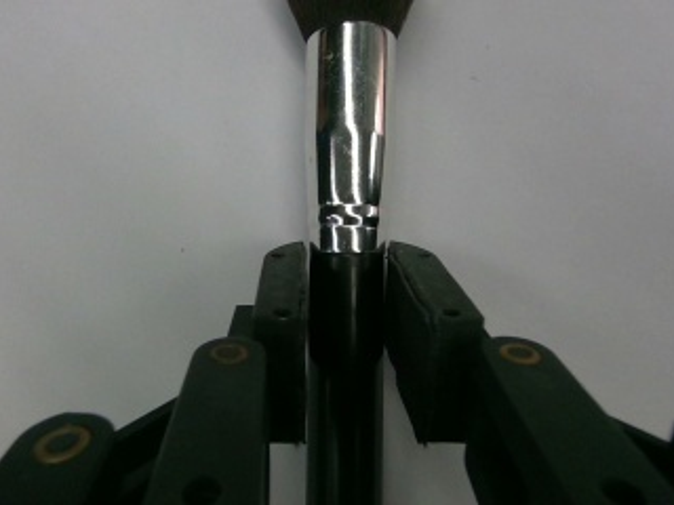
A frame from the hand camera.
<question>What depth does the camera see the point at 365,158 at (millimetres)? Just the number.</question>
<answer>87</answer>
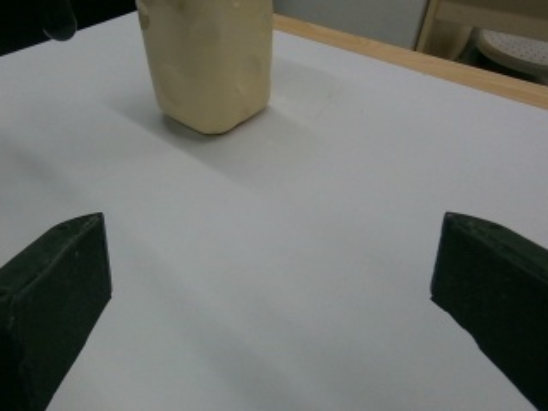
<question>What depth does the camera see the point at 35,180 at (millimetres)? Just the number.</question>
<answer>262</answer>
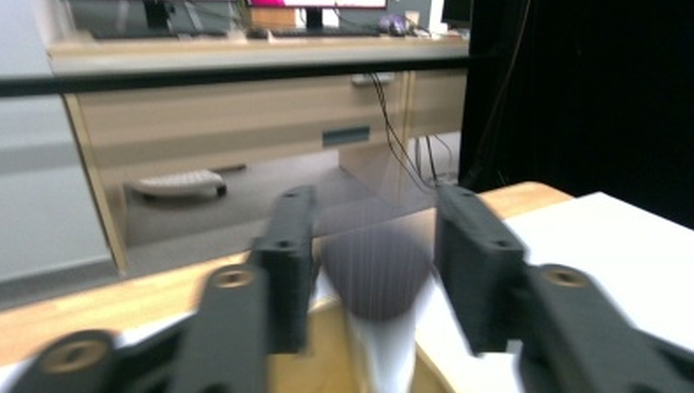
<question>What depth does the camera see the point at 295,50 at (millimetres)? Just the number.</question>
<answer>1218</answer>
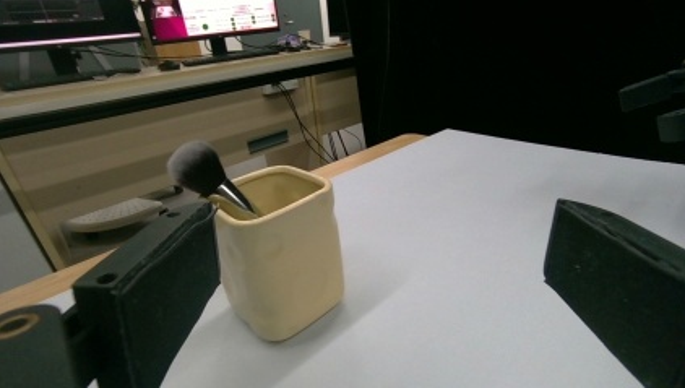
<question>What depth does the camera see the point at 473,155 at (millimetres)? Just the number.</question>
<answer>584</answer>
